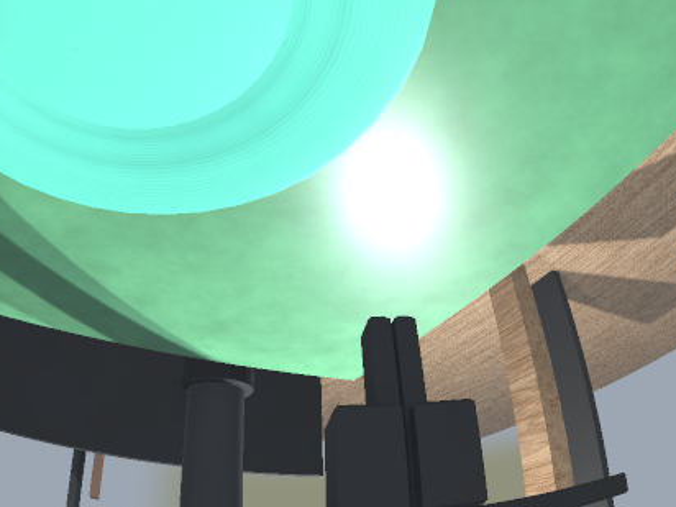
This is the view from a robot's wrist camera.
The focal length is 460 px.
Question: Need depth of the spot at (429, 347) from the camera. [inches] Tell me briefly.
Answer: Somewhere near 104.4 in.

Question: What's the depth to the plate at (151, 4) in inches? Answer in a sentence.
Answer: That's 6.4 in.

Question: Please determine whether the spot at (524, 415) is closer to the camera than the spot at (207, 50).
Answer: Nope

